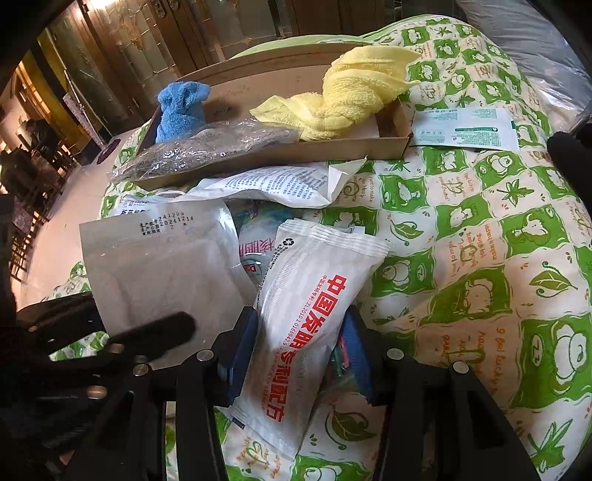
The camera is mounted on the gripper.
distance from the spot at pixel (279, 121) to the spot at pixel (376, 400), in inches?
Close to 9.5 inches.

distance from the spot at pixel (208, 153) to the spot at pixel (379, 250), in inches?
Close to 7.0 inches.

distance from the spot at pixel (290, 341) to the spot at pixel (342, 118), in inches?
Close to 7.7 inches.

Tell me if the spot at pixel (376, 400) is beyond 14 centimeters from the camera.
No.

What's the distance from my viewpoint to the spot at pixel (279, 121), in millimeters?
211 millimeters.

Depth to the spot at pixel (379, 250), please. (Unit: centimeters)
Around 11.8 centimeters.

